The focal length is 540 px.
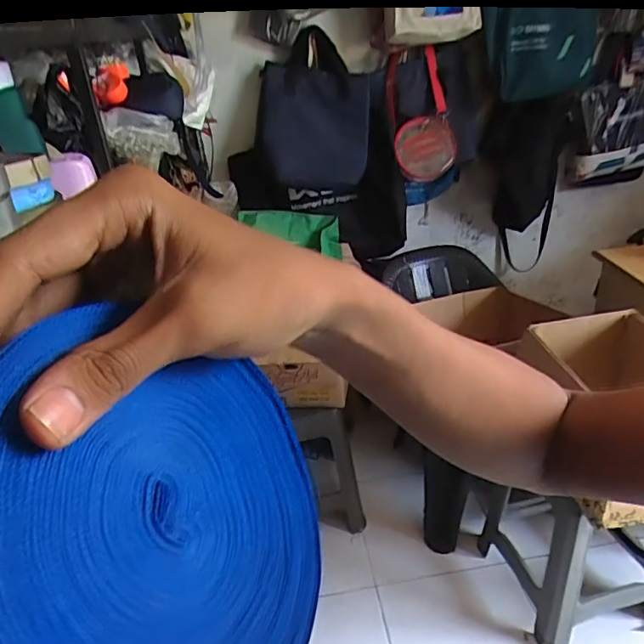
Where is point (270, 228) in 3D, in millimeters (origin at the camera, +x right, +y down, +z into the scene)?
(-173, -312, 1818)

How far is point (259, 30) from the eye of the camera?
1.476 metres

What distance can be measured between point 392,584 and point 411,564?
9.0cm

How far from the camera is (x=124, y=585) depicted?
6.26 inches

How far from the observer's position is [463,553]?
1.586m

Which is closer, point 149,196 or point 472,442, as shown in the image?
point 149,196

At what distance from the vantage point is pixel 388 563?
1.579 m

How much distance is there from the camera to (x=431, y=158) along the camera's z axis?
171.0 centimetres

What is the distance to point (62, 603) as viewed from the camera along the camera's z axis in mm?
143

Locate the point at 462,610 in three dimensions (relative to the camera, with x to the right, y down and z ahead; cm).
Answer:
(38.0, 78.0, 146.5)

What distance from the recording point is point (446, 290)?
1.952m

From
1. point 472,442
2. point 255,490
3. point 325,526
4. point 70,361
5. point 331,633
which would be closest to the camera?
point 70,361

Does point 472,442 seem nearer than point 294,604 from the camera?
No

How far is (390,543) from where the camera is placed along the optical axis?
1.646 meters

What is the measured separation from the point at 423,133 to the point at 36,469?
1730mm

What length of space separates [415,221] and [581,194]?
0.742m

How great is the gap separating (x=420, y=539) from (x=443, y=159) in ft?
3.893

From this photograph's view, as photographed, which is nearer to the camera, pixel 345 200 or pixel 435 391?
pixel 435 391

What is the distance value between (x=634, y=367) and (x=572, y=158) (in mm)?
909

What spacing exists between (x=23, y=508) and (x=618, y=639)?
5.367 feet

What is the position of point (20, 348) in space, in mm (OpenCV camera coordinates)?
(-85, 8, 153)

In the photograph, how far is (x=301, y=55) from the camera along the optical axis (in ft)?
4.912

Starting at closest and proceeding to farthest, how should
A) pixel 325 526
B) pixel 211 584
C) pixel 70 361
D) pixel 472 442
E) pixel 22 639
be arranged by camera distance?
pixel 22 639, pixel 70 361, pixel 211 584, pixel 472 442, pixel 325 526
